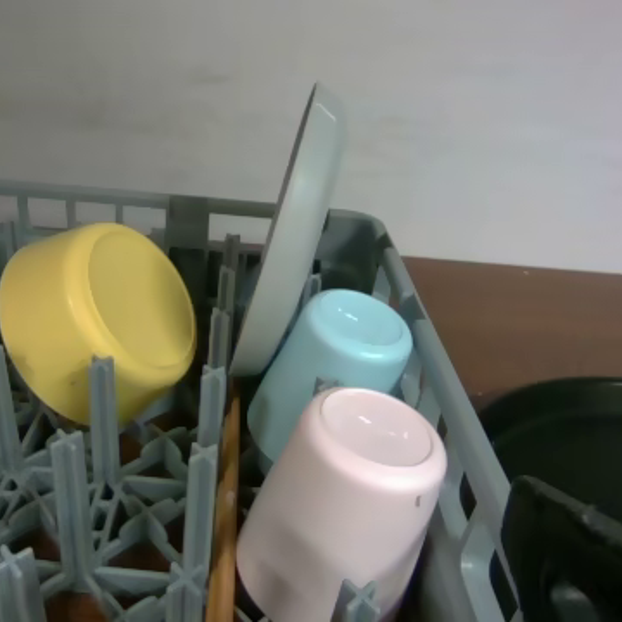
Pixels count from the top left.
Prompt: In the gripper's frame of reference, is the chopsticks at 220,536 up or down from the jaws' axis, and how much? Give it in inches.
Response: Move the gripper 5.3 inches down.

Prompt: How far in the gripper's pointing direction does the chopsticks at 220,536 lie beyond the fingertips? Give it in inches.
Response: Around 4.5 inches forward.

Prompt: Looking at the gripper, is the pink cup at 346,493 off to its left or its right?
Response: Easy: right.

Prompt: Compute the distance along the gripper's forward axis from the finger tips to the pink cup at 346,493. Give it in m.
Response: The pink cup at 346,493: 0.078 meters.

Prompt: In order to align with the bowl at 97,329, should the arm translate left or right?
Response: Going by the photo, left.

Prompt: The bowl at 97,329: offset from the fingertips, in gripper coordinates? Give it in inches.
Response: You'd move 2.6 inches left, 2.2 inches down and 6.7 inches forward.

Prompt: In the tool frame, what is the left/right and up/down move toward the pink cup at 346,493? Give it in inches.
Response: Shift 1.6 inches right and 2.8 inches down.

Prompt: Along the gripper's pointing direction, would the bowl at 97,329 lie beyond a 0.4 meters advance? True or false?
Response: false

